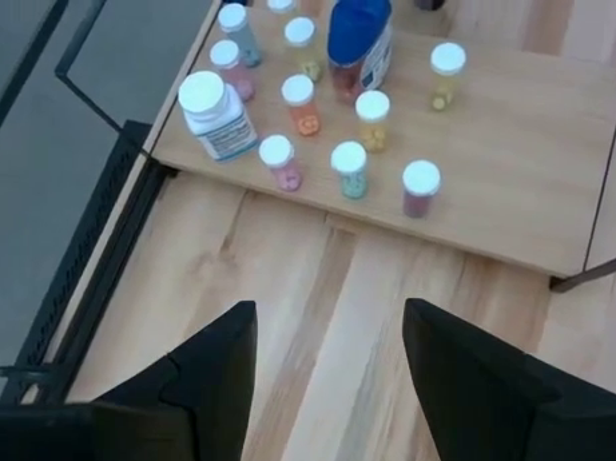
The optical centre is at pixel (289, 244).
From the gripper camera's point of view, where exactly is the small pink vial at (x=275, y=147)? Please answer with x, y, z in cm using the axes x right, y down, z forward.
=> (-1.1, -7.8, 34.7)
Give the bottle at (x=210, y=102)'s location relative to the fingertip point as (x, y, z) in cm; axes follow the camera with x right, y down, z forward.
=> (-7.4, -13.3, 23.6)
